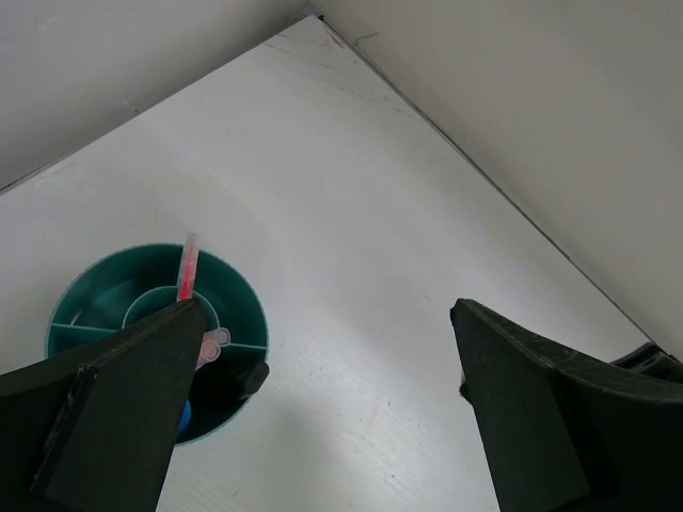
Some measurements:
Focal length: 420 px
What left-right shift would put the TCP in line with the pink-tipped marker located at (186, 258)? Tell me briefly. From here, 4 inches left.
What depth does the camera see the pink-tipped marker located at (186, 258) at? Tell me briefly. Roughly 11 inches from the viewpoint.
